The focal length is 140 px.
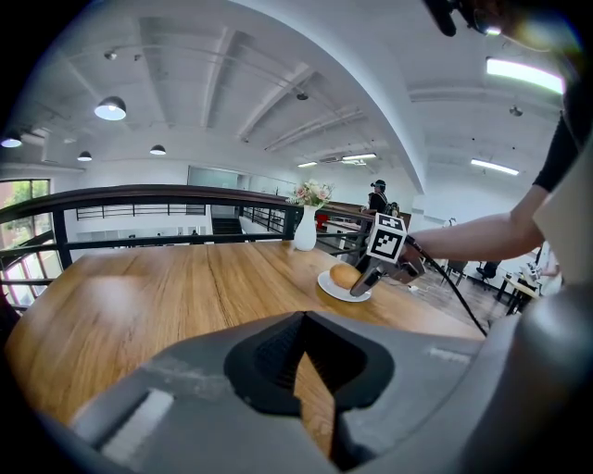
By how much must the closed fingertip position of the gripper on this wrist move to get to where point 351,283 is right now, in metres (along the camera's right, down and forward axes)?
(0.119, 0.054, 0.215)

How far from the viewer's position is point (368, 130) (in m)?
2.871

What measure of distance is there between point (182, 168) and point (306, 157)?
4886 mm

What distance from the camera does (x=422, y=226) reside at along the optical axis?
3.373 meters

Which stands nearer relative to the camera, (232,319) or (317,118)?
(232,319)

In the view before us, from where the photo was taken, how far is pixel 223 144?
4456 mm

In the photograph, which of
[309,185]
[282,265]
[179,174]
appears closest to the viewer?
[282,265]

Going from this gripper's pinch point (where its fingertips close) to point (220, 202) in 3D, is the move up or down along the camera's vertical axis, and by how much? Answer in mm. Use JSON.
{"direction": "up", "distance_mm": 224}

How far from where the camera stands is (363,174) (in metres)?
4.411

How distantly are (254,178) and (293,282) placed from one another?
6.394m

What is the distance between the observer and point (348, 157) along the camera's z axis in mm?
3794

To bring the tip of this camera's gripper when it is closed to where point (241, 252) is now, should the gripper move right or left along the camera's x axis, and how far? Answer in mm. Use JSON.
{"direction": "left", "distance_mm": 220}

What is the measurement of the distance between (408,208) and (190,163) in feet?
25.491

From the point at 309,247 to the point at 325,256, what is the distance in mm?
82

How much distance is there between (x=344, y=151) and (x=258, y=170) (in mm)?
3580

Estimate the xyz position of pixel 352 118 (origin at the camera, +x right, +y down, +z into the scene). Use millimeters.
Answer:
(1209, -2800, 2493)

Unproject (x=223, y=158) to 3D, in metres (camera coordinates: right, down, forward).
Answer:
(-2.980, -3.215, 4.678)

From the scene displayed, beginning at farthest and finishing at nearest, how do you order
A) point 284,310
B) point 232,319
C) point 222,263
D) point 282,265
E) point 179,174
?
point 179,174, point 282,265, point 222,263, point 284,310, point 232,319

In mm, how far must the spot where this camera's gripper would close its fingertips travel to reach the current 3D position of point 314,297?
218

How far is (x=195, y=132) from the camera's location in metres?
3.638

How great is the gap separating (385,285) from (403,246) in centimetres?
20.0

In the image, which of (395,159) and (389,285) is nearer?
(389,285)

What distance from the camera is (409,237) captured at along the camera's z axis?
26.0 cm

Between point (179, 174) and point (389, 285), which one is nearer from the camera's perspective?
point (389, 285)

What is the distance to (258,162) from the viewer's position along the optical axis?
5.490 metres

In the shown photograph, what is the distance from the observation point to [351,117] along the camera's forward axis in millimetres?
2465

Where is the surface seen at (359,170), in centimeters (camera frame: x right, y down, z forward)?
(212.2, -248.9, 450.0)
